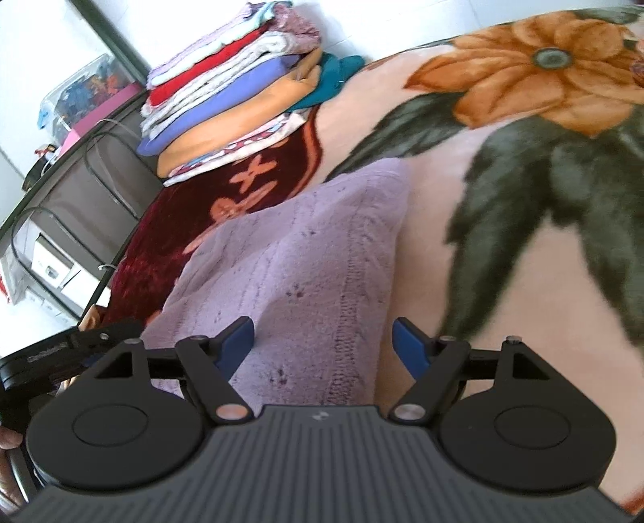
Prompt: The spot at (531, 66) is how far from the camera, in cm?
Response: 31.8 centimetres

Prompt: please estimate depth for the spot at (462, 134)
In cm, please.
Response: 29.9 centimetres

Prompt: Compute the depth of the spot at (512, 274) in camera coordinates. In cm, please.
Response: 16.7 centimetres

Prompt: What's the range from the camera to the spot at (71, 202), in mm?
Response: 530 millimetres

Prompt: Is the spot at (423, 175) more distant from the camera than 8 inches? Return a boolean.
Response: true

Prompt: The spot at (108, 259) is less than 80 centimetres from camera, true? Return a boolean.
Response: true

